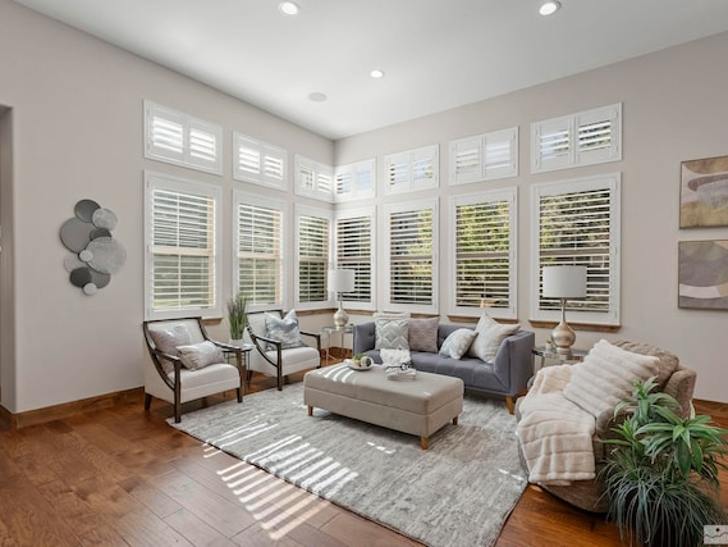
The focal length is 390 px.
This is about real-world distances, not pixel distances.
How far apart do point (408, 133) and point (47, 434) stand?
219 inches

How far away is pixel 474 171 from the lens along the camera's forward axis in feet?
17.7

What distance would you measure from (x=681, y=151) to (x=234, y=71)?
5.00 metres

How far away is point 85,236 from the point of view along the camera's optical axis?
4033 millimetres

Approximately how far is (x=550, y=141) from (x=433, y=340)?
9.40ft

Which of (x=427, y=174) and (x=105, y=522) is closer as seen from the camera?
(x=105, y=522)

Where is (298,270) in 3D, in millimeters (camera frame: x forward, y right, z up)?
(6306, -1037, 41)

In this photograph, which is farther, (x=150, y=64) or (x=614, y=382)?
(x=150, y=64)

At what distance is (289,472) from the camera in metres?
2.77

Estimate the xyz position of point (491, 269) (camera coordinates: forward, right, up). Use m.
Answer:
(5.22, 1.71, 0.05)

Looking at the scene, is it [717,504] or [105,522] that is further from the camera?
[105,522]

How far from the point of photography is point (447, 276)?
562cm

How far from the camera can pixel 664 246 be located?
4.09m

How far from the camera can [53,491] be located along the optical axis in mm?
2544

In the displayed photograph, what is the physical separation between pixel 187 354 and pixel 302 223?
3000 millimetres

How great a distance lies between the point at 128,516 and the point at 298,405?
6.60 ft

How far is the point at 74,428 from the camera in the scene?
11.8 ft

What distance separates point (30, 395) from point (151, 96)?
10.9 feet

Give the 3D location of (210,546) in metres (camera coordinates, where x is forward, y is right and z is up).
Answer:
(2.02, -0.78, -1.39)

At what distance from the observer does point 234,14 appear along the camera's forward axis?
365 cm

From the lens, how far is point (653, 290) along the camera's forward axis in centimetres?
415

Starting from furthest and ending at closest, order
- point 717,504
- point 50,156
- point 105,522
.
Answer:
point 50,156 > point 105,522 > point 717,504

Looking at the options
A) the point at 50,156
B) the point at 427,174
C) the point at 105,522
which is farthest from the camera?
the point at 427,174
